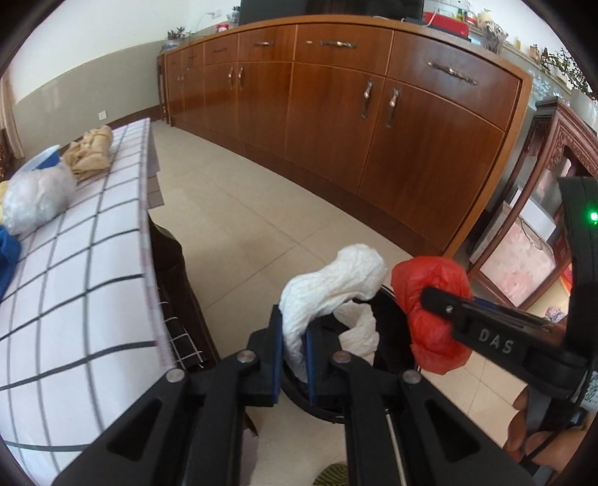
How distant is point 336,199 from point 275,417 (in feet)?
2.599

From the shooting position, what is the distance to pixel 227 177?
1.038 metres

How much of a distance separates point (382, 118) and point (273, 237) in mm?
538

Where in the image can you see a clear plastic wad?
(37,202)

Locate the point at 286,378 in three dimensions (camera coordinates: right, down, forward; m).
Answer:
(-0.005, 0.159, 0.264)

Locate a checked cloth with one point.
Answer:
[86, 269]

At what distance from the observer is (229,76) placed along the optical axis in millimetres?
887

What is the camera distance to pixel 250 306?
59.5 centimetres

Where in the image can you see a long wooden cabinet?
[336, 104]

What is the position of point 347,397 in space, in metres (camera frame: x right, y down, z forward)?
(0.019, 0.047, 0.063)

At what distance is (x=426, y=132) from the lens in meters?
0.495

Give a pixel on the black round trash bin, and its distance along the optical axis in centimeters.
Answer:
(388, 310), 36.9 centimeters

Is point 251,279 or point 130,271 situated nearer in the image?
point 130,271

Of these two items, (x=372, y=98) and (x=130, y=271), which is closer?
(x=130, y=271)

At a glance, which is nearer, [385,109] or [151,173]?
[151,173]

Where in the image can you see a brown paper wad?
(89,153)

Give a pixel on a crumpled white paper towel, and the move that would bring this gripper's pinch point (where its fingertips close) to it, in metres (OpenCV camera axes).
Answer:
(336, 283), offset (0.021, -0.022, -0.030)

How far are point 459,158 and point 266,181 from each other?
81.2cm

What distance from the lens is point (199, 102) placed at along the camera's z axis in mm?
1190

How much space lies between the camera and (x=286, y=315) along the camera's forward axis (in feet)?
0.317

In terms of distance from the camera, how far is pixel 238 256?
0.710 meters

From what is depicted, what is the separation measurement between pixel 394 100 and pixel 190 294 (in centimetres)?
75.7

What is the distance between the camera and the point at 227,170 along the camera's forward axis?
108.3 centimetres
